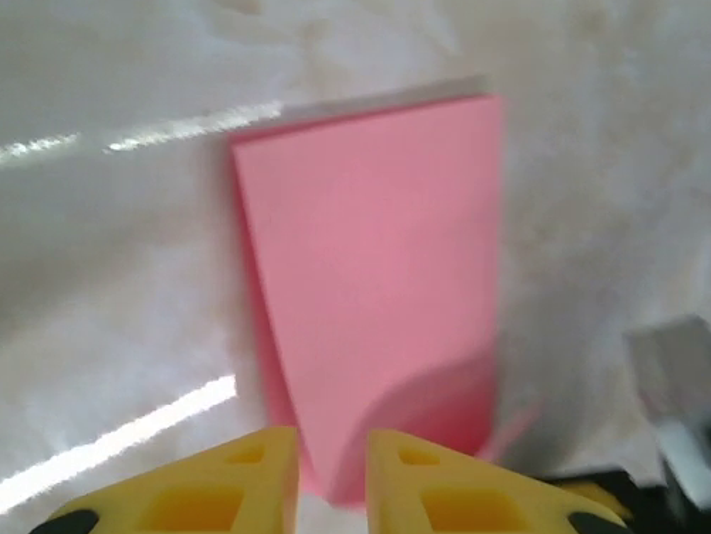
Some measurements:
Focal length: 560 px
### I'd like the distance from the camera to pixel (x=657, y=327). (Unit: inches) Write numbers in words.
six inches

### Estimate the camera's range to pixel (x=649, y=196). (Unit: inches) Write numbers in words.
eleven inches

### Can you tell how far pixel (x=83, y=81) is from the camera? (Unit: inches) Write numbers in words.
four inches

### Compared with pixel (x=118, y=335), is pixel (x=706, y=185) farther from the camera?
yes

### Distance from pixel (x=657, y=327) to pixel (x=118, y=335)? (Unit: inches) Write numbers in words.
six inches

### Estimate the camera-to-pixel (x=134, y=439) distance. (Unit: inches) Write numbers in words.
five inches

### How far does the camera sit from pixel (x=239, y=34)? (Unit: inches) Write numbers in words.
five inches

